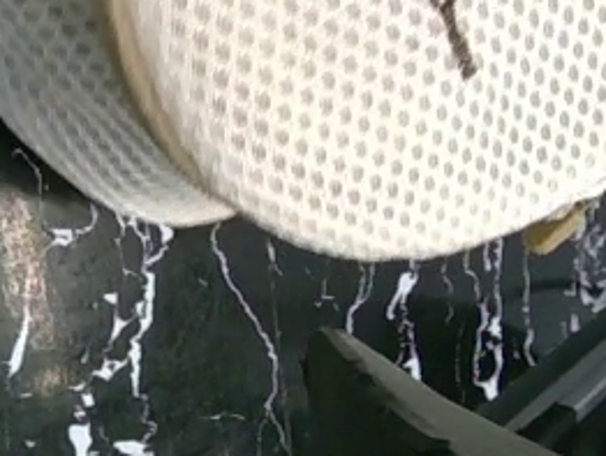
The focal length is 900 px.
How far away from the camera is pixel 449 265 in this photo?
394 mm

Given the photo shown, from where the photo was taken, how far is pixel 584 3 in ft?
0.648

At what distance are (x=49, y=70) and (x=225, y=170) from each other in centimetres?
4.2

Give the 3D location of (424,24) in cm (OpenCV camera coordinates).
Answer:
(2.3, -3.9, 18.1)

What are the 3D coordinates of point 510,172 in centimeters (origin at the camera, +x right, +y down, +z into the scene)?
(4.3, -1.2, 20.4)

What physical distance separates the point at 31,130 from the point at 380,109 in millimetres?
77

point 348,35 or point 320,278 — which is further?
point 320,278

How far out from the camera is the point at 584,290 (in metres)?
0.502

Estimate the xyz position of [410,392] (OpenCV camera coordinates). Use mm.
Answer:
(13, 21, 119)

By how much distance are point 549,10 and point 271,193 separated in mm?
69

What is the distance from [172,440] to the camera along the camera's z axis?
278 millimetres

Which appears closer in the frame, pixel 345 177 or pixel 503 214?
pixel 345 177

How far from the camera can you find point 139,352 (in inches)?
10.34

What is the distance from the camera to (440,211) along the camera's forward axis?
0.199m

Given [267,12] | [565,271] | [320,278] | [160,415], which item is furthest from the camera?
[565,271]

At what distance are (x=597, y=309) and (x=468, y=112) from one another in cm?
35.4

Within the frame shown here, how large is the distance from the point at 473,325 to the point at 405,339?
0.175ft

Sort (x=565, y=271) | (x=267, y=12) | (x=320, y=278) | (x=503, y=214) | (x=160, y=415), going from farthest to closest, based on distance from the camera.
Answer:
(x=565, y=271) → (x=320, y=278) → (x=160, y=415) → (x=503, y=214) → (x=267, y=12)

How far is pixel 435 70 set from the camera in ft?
0.610

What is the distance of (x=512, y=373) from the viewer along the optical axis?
45.1 cm

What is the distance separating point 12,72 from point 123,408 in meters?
0.117

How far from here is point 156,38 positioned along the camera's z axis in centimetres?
15.5

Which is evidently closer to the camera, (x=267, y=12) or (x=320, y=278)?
(x=267, y=12)
